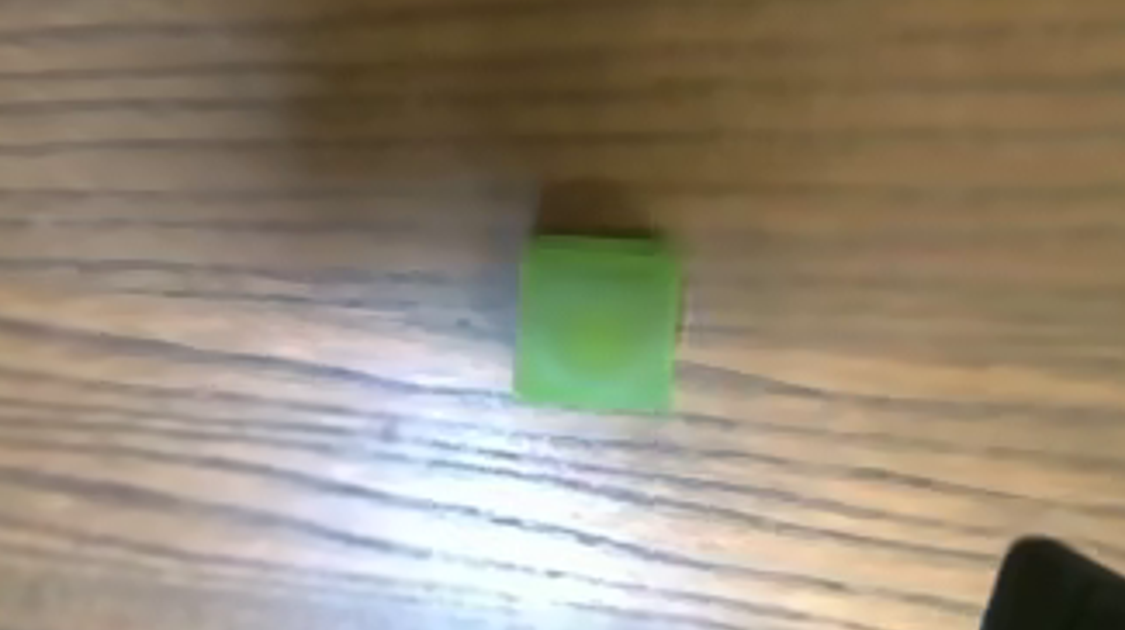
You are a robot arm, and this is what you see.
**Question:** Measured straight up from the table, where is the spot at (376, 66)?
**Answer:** 0.0 cm

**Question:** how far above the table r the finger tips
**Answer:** 12.8 cm

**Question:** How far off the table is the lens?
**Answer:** 22.3 cm

